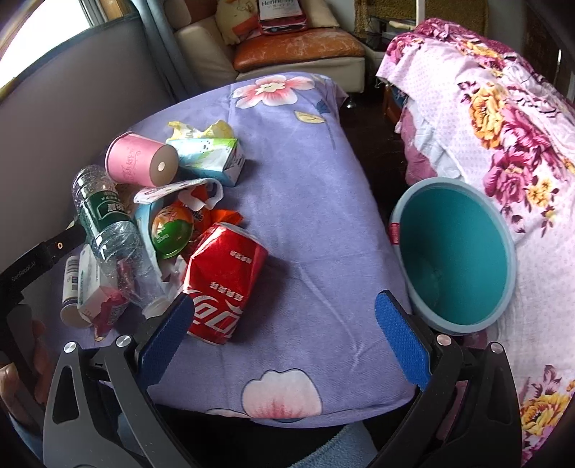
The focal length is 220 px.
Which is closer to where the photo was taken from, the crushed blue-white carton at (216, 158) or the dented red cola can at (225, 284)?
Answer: The dented red cola can.
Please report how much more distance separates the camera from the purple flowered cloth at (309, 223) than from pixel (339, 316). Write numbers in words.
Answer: Five centimetres.
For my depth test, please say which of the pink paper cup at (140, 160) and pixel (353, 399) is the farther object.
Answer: The pink paper cup at (140, 160).
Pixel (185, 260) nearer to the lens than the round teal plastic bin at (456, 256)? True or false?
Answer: True.
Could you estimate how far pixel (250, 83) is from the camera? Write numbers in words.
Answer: Forty-one centimetres.
